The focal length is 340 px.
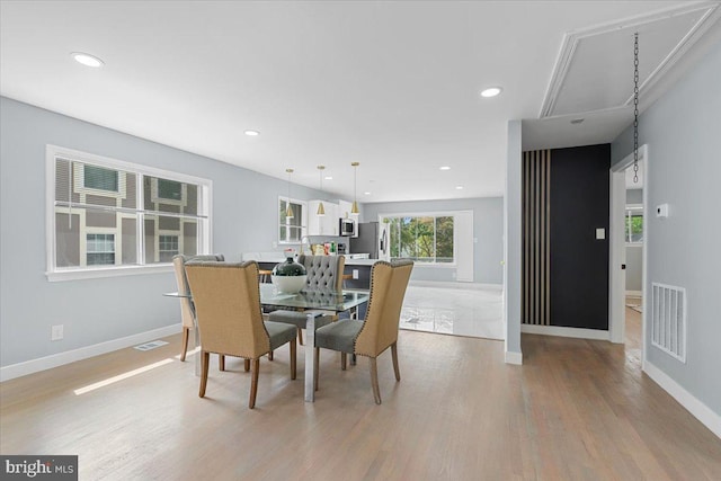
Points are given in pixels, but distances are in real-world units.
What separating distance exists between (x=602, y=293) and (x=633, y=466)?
9.25ft

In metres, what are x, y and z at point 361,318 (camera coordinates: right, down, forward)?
(0.01, 1.08, 4.68)

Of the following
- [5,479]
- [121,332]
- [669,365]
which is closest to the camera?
[5,479]

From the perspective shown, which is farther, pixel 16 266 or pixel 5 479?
pixel 16 266

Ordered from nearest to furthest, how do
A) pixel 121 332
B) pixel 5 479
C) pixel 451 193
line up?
1. pixel 5 479
2. pixel 121 332
3. pixel 451 193

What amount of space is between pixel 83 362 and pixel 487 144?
486 cm

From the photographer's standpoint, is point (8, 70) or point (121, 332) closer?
point (8, 70)

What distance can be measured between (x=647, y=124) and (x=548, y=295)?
7.13ft

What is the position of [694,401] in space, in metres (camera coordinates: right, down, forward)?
(2.25, 1.09, 2.27)

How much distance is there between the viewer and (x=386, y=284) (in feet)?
7.86

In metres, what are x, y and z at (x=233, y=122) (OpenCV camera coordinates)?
(-1.26, -1.17, 3.34)

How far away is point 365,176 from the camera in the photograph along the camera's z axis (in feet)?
19.9

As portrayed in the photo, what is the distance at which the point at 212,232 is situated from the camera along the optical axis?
15.5ft

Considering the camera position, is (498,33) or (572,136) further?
(572,136)

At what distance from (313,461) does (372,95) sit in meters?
2.54

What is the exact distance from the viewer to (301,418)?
2223 millimetres

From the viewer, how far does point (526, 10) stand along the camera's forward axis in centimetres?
170

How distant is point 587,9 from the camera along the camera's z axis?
66.7 inches

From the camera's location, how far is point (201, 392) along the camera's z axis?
251 cm

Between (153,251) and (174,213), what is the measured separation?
1.77 ft

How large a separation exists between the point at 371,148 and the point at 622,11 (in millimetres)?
2796

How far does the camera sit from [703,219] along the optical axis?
2191mm

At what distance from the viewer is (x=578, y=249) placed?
13.7 feet
